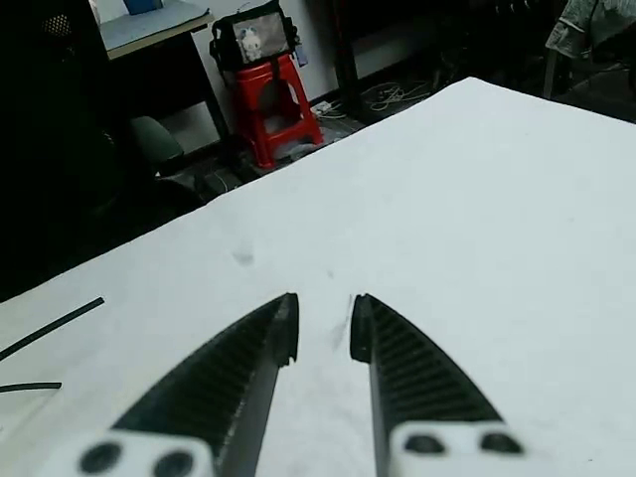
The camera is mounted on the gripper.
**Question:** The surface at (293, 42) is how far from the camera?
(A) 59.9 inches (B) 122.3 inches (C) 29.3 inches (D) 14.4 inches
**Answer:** (A)

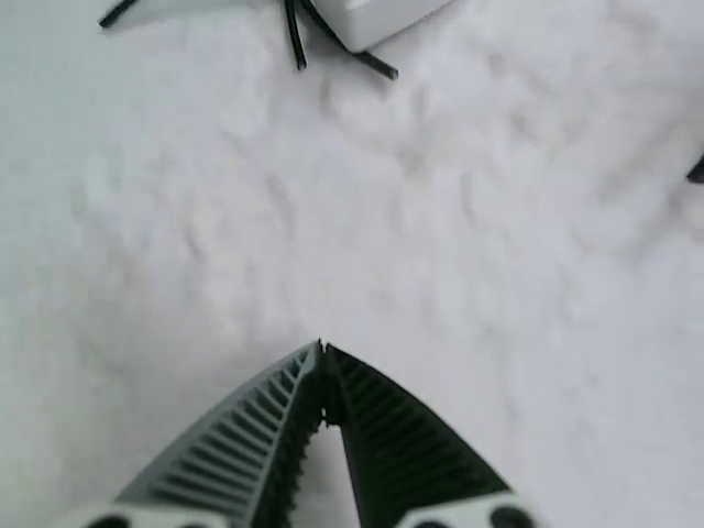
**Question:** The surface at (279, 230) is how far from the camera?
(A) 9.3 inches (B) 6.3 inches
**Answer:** (B)

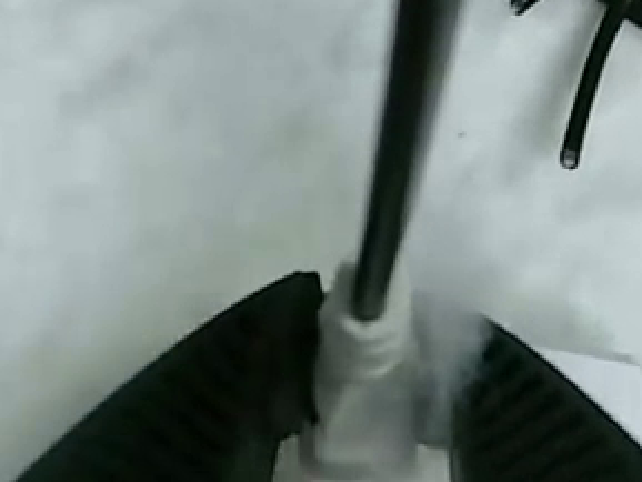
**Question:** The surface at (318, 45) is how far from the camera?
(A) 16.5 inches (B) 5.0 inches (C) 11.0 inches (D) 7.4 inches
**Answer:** (D)

